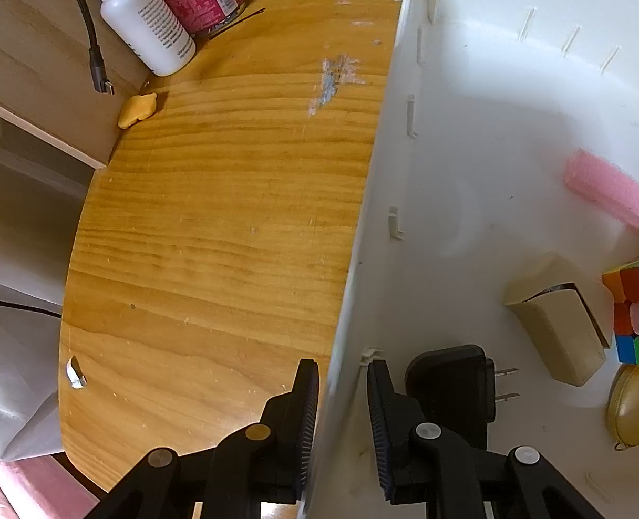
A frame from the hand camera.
Query: Let me know the depth of pixel (208, 106). Spell it out.
Result: Twenty centimetres
Query: For pixel (291, 173) and pixel (380, 349), whose distance to the camera is larger?
Result: Pixel (291, 173)
Query: Let me know the depth of pixel (260, 208). Spell it out.
Result: Seventeen centimetres
Query: How far away from the viewer does pixel (390, 428) sit? Spell it out.
Result: Seven centimetres
Query: I'd like the distance from the camera to pixel (570, 222). Spell it out.
Result: Fourteen centimetres
